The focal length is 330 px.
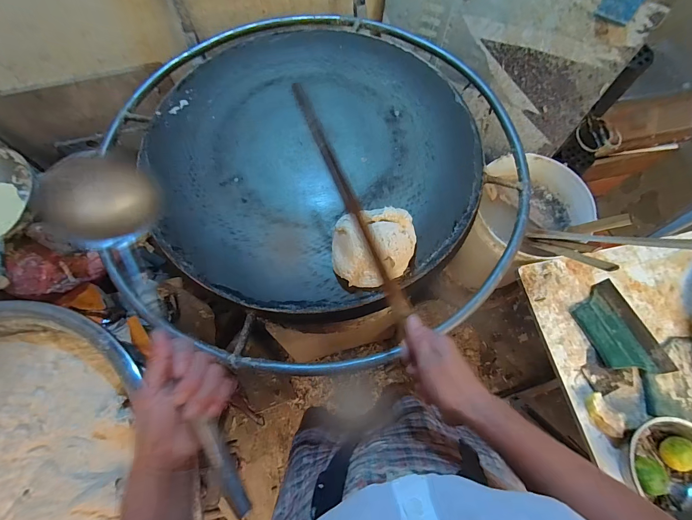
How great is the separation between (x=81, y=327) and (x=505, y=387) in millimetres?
1309

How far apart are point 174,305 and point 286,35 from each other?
660mm

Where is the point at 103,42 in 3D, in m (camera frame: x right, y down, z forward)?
(-0.621, -0.558, 0.836)

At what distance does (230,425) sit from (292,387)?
265 mm

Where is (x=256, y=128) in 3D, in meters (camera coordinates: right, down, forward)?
(-0.173, -0.254, 0.630)

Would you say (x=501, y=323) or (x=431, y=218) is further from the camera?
(x=501, y=323)

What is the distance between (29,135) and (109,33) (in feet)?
1.313

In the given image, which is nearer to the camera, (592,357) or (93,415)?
(93,415)

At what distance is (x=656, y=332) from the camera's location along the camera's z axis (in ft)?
2.185

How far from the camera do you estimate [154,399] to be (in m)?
0.294

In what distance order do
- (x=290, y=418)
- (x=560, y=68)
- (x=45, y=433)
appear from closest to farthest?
(x=45, y=433) → (x=560, y=68) → (x=290, y=418)

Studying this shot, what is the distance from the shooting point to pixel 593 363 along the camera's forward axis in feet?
2.106

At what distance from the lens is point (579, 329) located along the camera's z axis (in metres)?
0.667

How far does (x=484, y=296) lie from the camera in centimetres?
53.2

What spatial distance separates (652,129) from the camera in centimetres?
109.8

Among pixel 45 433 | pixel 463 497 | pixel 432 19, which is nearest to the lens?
pixel 463 497

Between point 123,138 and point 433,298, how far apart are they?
3.209 ft

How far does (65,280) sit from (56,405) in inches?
11.00

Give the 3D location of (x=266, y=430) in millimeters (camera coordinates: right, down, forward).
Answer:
(-296, 634, 1215)

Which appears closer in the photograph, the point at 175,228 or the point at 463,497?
the point at 463,497

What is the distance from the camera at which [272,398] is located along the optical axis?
1113mm

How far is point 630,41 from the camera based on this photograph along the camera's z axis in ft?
2.207

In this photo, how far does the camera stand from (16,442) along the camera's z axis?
1.730ft
